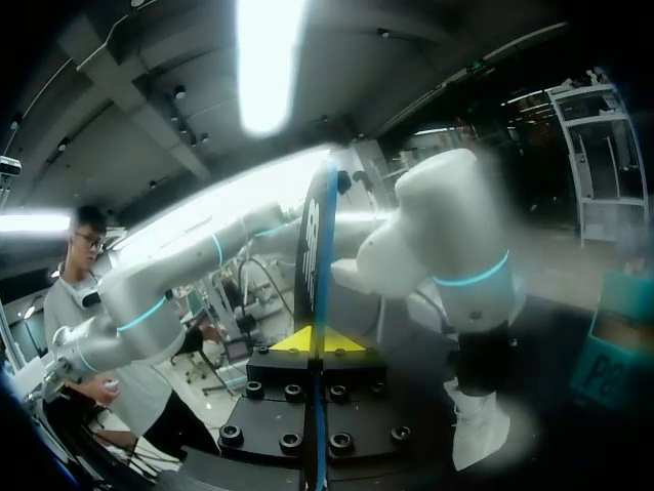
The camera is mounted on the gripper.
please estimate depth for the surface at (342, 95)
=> ~3.33 m
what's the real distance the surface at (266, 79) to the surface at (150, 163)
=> ~3.31 m
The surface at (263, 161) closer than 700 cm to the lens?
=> yes
